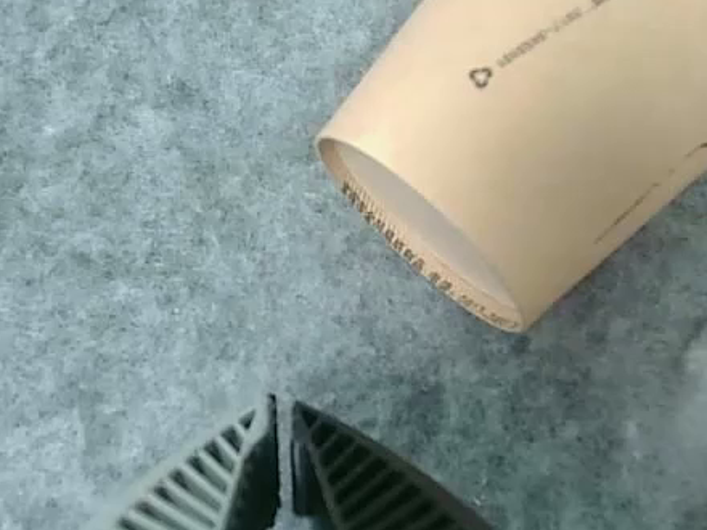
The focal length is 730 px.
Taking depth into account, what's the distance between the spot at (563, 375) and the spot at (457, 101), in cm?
6.9 centimeters

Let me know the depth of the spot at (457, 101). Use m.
0.114 meters

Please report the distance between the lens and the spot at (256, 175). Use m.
0.165 meters

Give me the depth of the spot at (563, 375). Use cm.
15.4 centimeters

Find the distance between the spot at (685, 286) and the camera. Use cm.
15.7 centimeters

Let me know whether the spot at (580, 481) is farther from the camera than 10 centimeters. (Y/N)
Y

